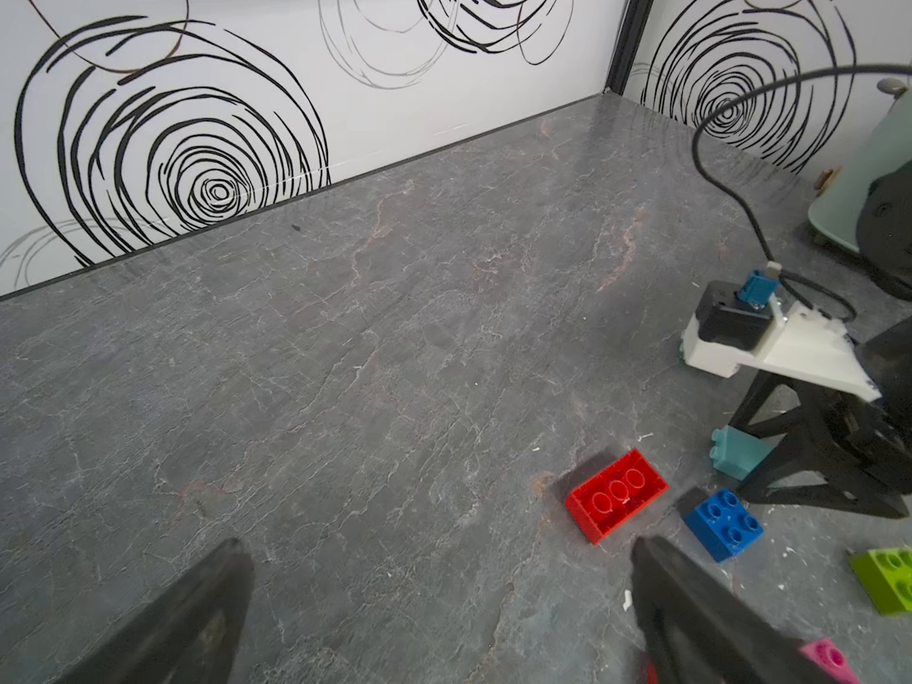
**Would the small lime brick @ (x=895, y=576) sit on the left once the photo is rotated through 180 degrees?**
Yes.

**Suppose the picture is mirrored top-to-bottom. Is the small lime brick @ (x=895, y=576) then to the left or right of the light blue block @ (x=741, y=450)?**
Right.

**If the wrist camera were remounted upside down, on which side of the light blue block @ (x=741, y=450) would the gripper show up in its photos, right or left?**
Right.

